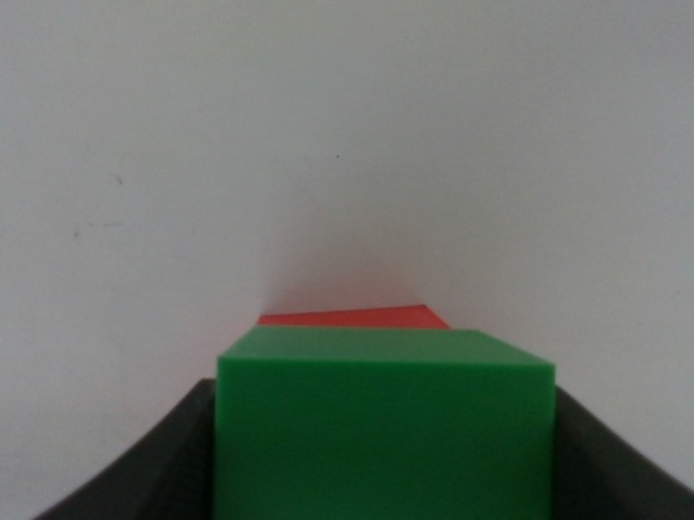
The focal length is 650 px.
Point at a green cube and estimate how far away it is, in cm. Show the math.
Pixel: (383, 423)
Edge pixels: (216, 423), (553, 423)
Apparent span = 553 - 216 = 337 px
Actual span ~ 5.3 cm
Distance from the camera = focal length * actual span / apparent span = 650 * 5.3 / 337 = 10.2 cm
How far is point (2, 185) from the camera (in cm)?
18.6
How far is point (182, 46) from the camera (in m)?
0.183
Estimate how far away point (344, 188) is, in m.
0.190
